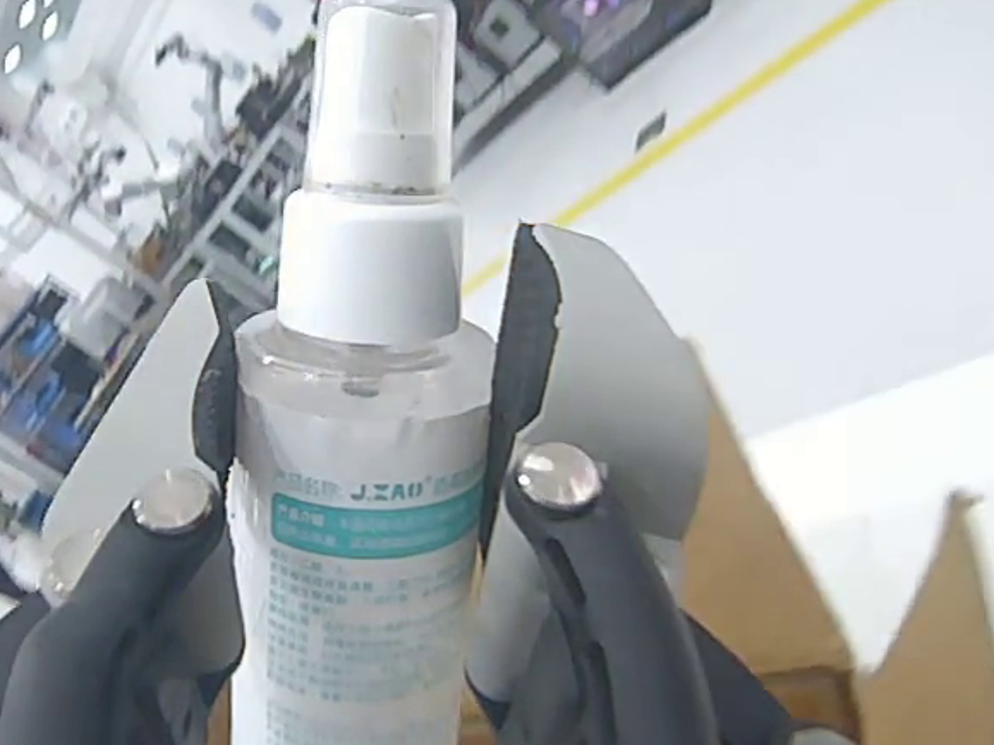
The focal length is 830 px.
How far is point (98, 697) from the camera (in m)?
0.07
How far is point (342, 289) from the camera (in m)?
0.11
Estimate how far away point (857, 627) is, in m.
0.44
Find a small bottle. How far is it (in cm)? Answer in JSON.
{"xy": [364, 387], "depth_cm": 11.1}
